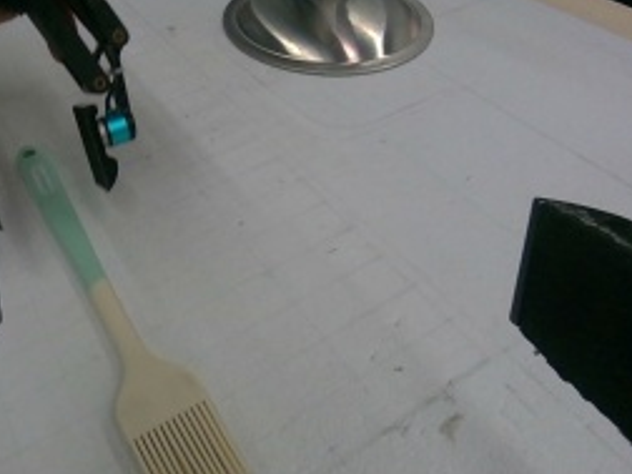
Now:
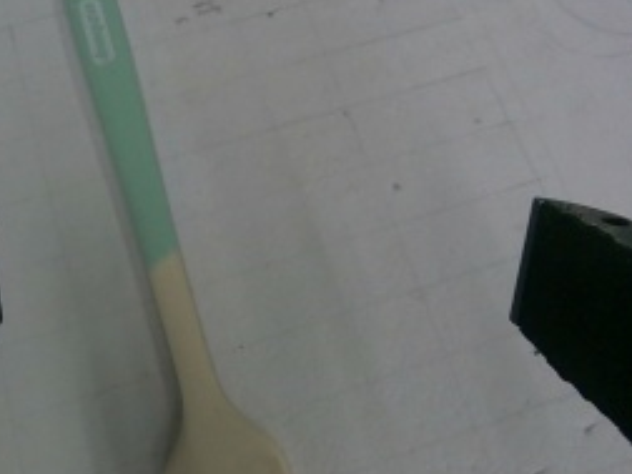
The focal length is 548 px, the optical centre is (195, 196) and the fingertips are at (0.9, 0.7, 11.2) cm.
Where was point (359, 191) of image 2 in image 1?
[218, 229]
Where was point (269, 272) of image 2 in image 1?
[169, 281]
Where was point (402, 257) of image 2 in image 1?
[253, 257]
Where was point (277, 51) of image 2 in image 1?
[154, 172]
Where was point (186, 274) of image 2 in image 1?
[114, 291]
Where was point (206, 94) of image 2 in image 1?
[114, 200]
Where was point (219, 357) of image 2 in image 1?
[144, 335]
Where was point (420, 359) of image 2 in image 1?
[278, 309]
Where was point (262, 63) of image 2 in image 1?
[145, 180]
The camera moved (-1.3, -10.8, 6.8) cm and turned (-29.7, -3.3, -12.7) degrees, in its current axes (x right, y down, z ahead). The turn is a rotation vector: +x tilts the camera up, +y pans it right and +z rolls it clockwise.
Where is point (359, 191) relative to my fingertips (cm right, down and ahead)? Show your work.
Same point in image 1: (218, 229)
Lens distortion: small
Without the rotation = (218, 229) rotated by (29.7, 3.3, 12.7) degrees = (280, -63)
Shift in y = -63 − 191 = -254 px
Pixels from centre = -63 − 196 = -259 px
Depth = (focal length × move down − pixels from centre × move ahead) / shift = (548 × (-10.8) − (-259) × 6.8) / (-254) = (-5918.4 − (-1761.2)) / (-254) = -4157.2 / (-254) = 16.4 cm
Right of the camera = (x − centre x) × depth / focal length = (359 − 195) × 16.4 / 548 = 4.9 cm
Down from the camera = (y − centre y) × depth / focal length = (191 − 196) × 16.4 / 548 = -0.1 cm
From the fingertips = (right, down, depth) − fingertips = (4.9, -0.1, 16.4) − (0.9, 0.7, 11.2) = (4.0, -0.8, 5.2) cm
Between the fingers? no
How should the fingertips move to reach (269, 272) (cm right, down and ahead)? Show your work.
Same point in image 1: (169, 281)
Lens distortion: small
Without the rotation = (169, 281) rotated by (29.7, 3.3, 12.7) degrees = (215, -15)
Shift in y = -15 − 272 = -287 px
Pixels from centre = -15 − 196 = -211 px
Depth = (focal length × move down − pixels from centre × move ahead) / shift = (548 × (-10.8) − (-211) × 6.8) / (-287) = (-5918.4 − (-1434.8)) / (-287) = -4483.6 / (-287) = 15.6 cm
Right of the camera = (x − centre x) × depth / focal length = (269 − 195) × 15.6 / 548 = 2.1 cm
Down from the camera = (y − centre y) × depth / focal length = (272 − 196) × 15.6 / 548 = 2.2 cm
From the fingertips = (right, down, depth) − fingertips = (2.1, 2.2, 15.6) − (0.9, 0.7, 11.2) = (1.2, 1.5, 4.4) cm
Between the fingers? no
